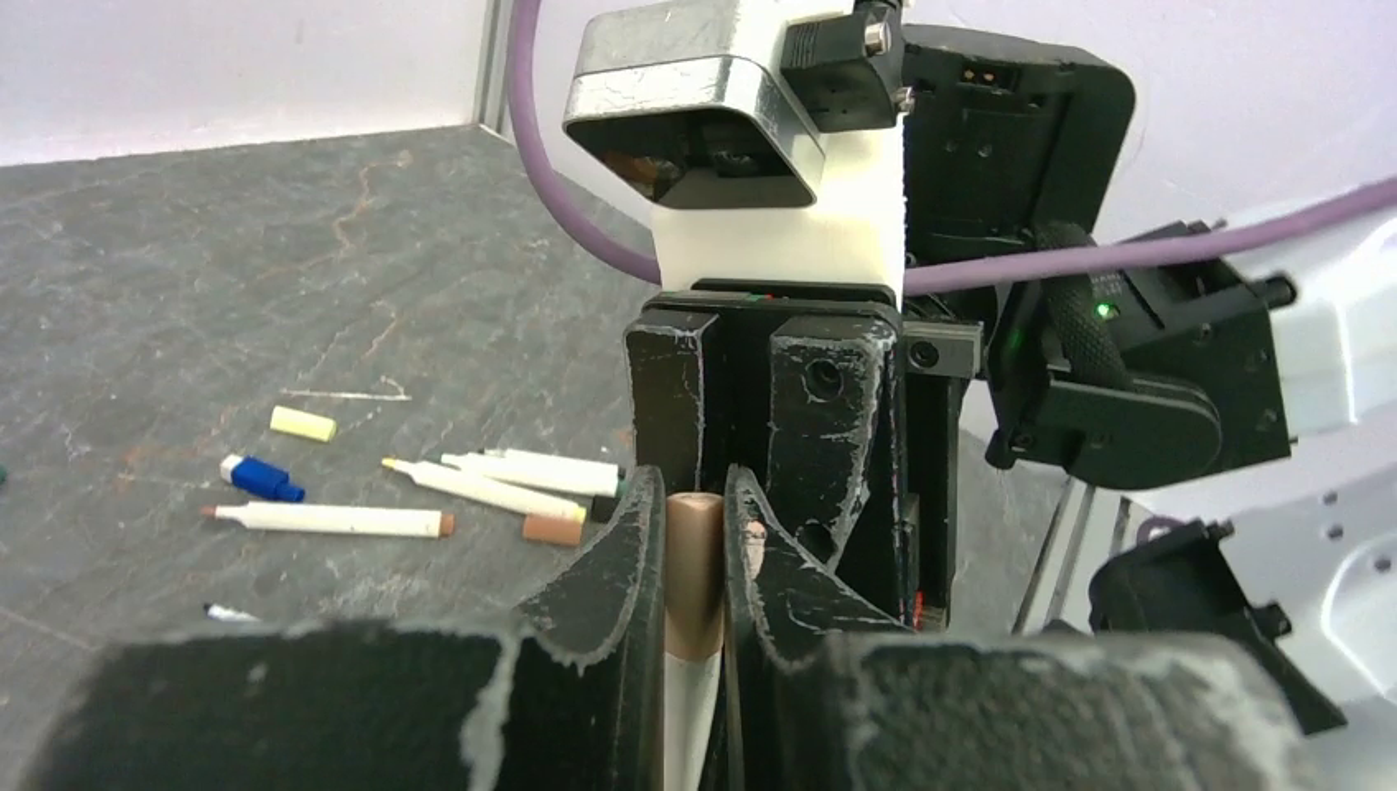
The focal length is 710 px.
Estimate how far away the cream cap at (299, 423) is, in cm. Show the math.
Actual size ≈ 3.3 cm
Edges: (271, 416), (335, 432)
Apparent size = √((335 - 271)² + (432 - 416)²) = 66 px
Distance = focal length × actual size / apparent size = 710 × 3.3 / 66 = 35.5 cm
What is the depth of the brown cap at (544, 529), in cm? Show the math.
Actual size ≈ 3.2 cm
Edges: (521, 527), (581, 534)
Apparent size = √((581 - 521)² + (534 - 527)²) = 60 px
Distance = focal length × actual size / apparent size = 710 × 3.2 / 60 = 37.9 cm
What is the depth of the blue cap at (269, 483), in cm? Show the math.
Actual size ≈ 4.2 cm
Edges: (226, 461), (301, 499)
Apparent size = √((301 - 226)² + (499 - 461)²) = 84 px
Distance = focal length × actual size / apparent size = 710 × 4.2 / 84 = 35.5 cm
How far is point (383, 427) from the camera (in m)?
0.393
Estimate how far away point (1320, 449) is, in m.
0.521
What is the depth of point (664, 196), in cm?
15.2
